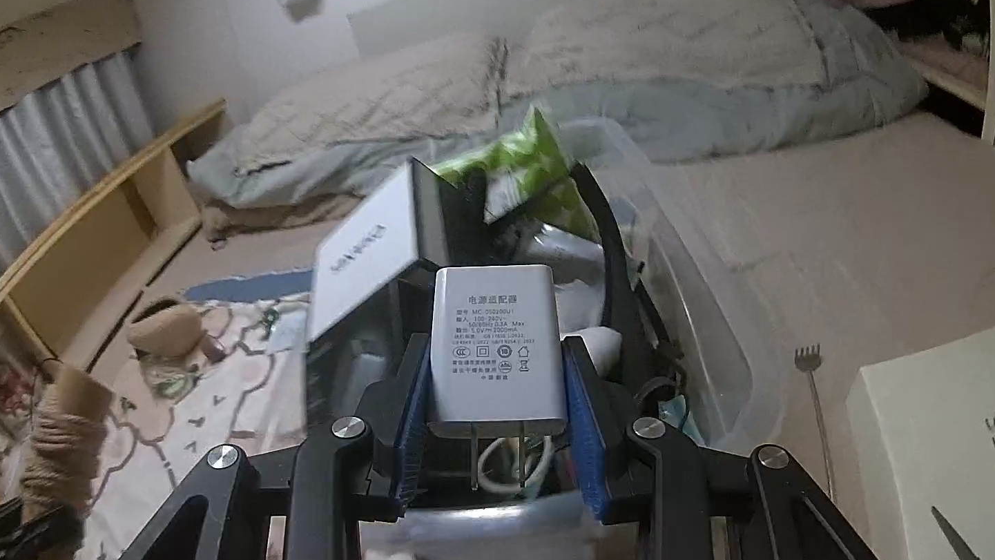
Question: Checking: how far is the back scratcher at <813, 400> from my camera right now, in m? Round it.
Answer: 0.29 m

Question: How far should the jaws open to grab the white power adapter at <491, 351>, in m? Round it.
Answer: 0.03 m

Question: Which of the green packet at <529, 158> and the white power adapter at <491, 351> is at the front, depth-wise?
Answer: the white power adapter

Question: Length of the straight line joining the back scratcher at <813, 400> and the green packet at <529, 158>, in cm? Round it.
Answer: 34 cm

